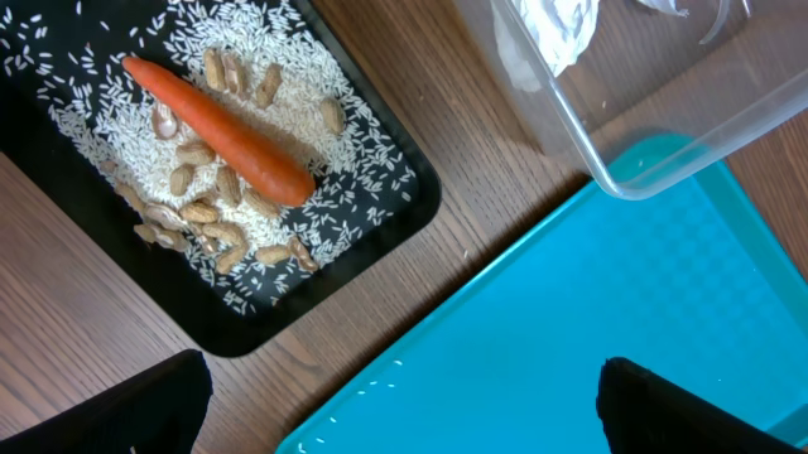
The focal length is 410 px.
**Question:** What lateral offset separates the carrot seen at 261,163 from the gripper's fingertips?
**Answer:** The side-to-side move that centers the gripper on the carrot seen at 261,163 is 8.6 centimeters to the left.

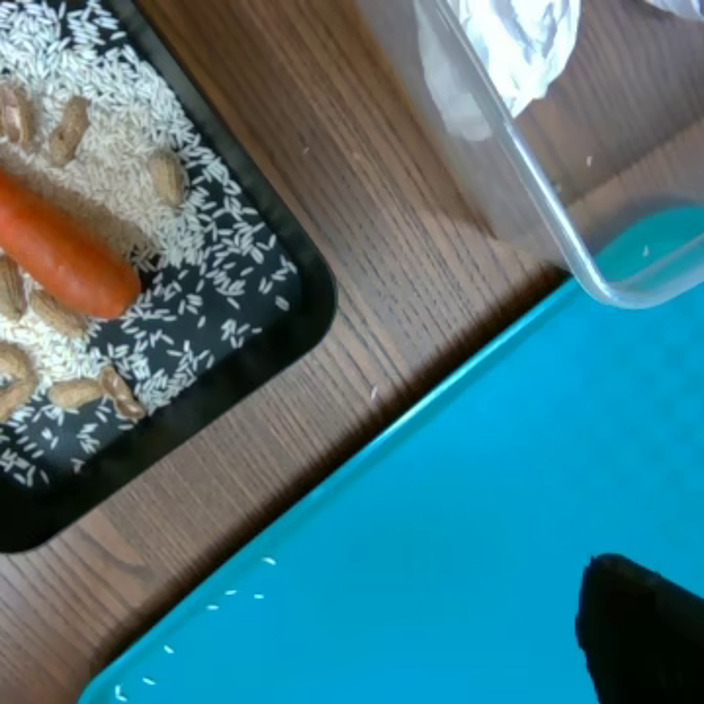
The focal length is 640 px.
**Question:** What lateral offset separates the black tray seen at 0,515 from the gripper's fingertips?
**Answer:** The side-to-side move that centers the gripper on the black tray seen at 0,515 is 12.4 centimeters to the left.

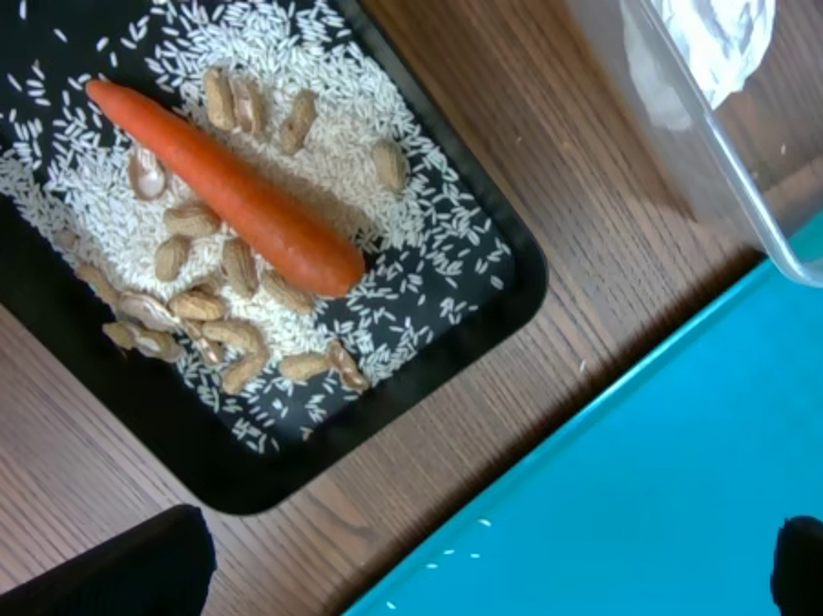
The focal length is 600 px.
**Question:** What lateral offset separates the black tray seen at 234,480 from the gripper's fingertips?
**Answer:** The side-to-side move that centers the gripper on the black tray seen at 234,480 is 12.4 centimeters to the left.

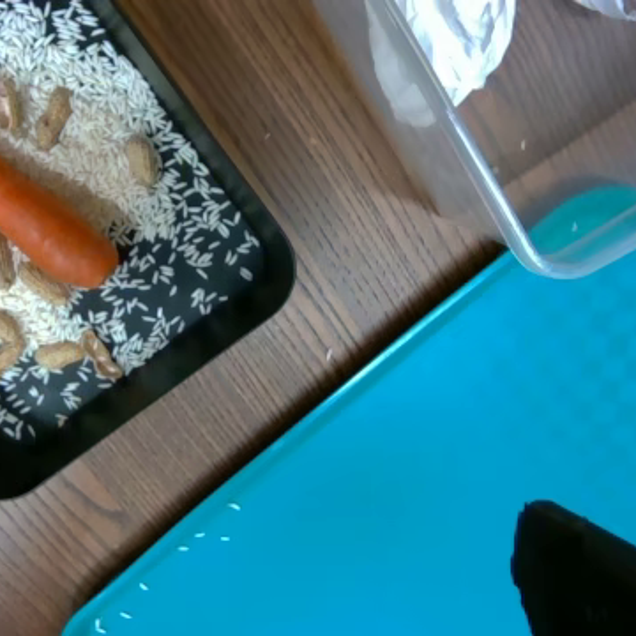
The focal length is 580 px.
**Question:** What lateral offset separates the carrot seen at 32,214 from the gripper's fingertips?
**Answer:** The side-to-side move that centers the gripper on the carrot seen at 32,214 is 9.0 centimeters to the left.

